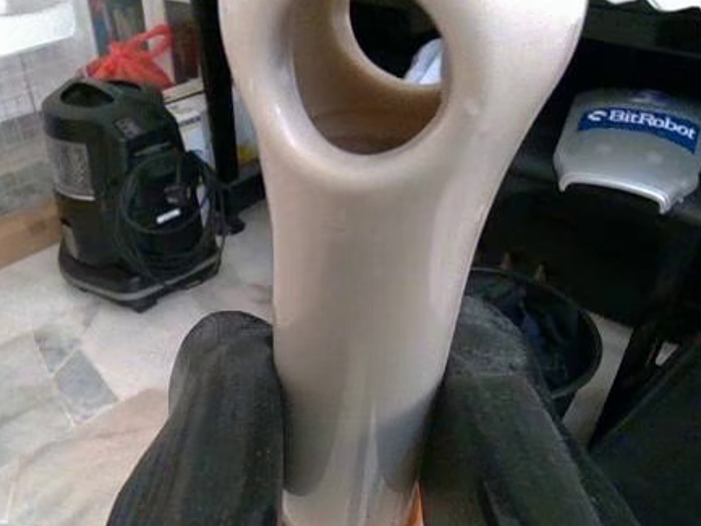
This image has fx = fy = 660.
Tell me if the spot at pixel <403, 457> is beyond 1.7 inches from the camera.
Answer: Yes.
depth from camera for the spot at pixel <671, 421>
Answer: 32.9 inches.
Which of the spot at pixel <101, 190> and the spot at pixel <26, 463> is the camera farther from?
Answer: The spot at pixel <101, 190>.
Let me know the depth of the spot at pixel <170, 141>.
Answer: 47.7 inches.
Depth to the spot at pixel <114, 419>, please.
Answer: 41.8 inches.
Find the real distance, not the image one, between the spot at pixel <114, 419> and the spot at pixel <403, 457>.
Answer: 42.6 inches.
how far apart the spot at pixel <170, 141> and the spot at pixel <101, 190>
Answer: 6.2 inches.
